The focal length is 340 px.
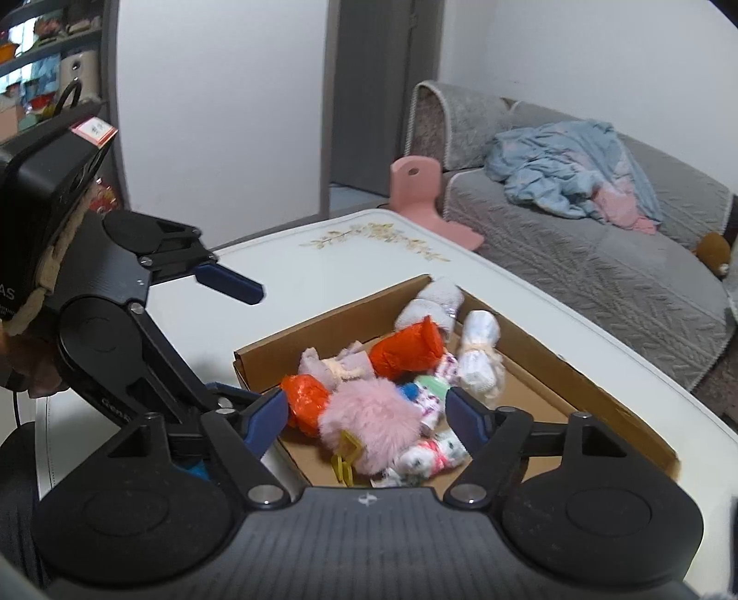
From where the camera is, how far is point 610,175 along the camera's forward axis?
3.424 feet

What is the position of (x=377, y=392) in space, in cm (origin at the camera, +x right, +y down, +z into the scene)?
(0.8, 5.2, 23.0)

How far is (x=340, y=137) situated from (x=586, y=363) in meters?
2.27

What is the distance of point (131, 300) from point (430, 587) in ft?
0.56

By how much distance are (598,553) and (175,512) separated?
0.223 feet

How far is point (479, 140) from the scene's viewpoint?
1.26 m

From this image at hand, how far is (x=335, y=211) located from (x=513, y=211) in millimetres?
1135

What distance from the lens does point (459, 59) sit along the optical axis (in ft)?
5.03

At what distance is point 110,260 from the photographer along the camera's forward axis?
14.2cm

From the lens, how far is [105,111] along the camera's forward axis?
1037 mm

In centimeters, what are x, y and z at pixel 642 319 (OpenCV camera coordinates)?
(87.1, 1.3, 81.8)

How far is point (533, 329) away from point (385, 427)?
0.876 ft

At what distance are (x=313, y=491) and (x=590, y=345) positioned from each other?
42.7 centimetres

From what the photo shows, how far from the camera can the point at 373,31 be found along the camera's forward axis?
1.58 meters

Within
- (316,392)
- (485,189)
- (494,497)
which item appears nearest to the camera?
(494,497)

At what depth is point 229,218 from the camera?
50.58 inches

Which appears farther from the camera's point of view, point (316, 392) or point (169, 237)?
point (316, 392)

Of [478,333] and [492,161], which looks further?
[492,161]

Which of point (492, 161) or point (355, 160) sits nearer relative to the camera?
point (492, 161)

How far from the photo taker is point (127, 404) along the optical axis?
0.352 feet

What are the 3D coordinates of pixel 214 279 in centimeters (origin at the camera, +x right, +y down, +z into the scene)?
(-10.3, -2.5, 21.8)

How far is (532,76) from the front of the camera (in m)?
1.30

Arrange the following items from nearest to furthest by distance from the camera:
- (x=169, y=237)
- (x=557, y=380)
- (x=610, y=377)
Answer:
(x=169, y=237)
(x=557, y=380)
(x=610, y=377)
